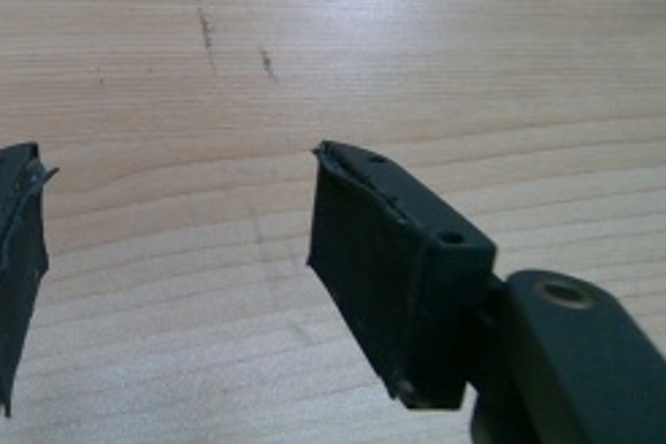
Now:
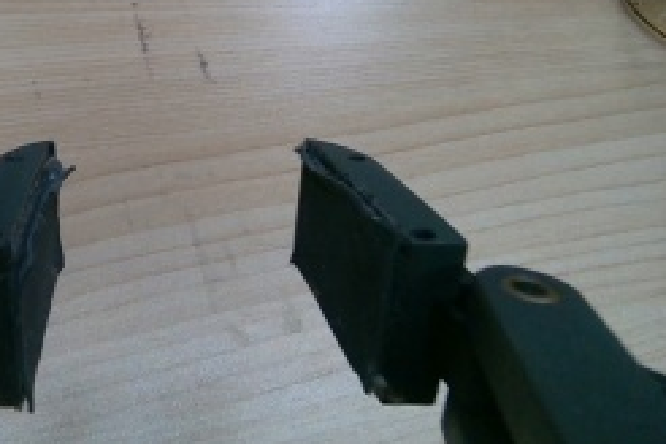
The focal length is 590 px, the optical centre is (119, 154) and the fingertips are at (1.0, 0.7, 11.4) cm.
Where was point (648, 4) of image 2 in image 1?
out of view
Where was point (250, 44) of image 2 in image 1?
[314, 45]
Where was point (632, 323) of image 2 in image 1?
out of view
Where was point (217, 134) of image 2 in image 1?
[281, 132]
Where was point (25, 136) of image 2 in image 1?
[89, 123]
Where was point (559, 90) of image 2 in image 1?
[628, 109]
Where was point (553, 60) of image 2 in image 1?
[623, 79]
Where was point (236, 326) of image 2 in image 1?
[299, 324]
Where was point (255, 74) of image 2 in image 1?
[319, 75]
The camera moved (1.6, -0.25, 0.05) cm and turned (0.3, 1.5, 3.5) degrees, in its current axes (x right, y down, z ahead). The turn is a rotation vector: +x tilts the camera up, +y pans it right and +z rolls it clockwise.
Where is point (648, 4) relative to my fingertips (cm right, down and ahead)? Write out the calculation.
Same point in image 1: out of view, so can't triangulate
Estimated depth ≈ 24.4 cm
Right of the camera ≈ 22.1 cm
Down from the camera ≈ -6.3 cm
Offset = (right, down, depth) − fingertips = (22.1, -6.3, 24.4) − (1.0, 0.7, 11.4) = (21.1, -7.0, 13.0) cm
Between the fingers? no
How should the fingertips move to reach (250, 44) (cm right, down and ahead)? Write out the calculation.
Same point in image 1: (314, 45)
Lens distortion: small
Without the rotation = (314, 45) rotated by (-0.3, -1.5, -3.5) degrees = (290, 38)
Shift in x = 290 − 250 = 40 px
Pixels from centre = 290 − 119 = 171 px
Depth = (focal length × move right − pixels from centre × move ahead) ÷ shift = (590 × 1.6 − 171 × 0.05) ÷ 40 = (944 − 8.55) ÷ 40 = 935.45 ÷ 40 = 23.4 cm
Right of the camera = (x − centre x) × depth ÷ focal length = (250 − 119) × 23.4 ÷ 590 = 5.2 cm
Down from the camera = (y − centre y) × depth ÷ focal length = (44 − 154) × 23.4 ÷ 590 = -4.4 cm
Offset = (right, down, depth) − fingertips = (5.2, -4.4, 23.4) − (1.0, 0.7, 11.4) = (4.2, -5.1, 12.0) cm
Between the fingers? no
